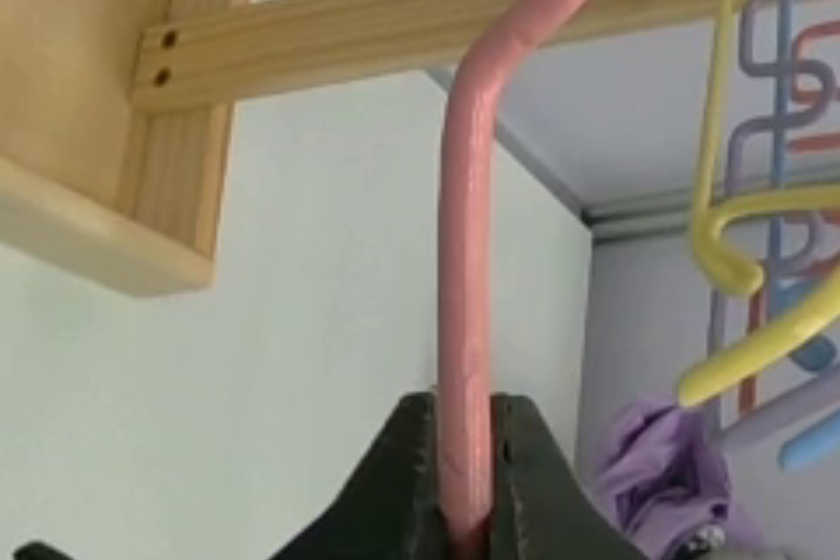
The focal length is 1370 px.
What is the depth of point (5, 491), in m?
0.625
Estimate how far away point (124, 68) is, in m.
0.720
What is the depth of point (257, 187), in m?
0.810
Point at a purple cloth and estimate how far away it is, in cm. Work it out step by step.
Position in the image: (663, 474)
Edges: (627, 406), (691, 538)
Apparent size = √((691 - 627)² + (538 - 406)²) = 147 px
Real size ≈ 9.4 cm
Distance = focal length · real size / apparent size = 1370 · 9.4 / 147 = 87.6 cm
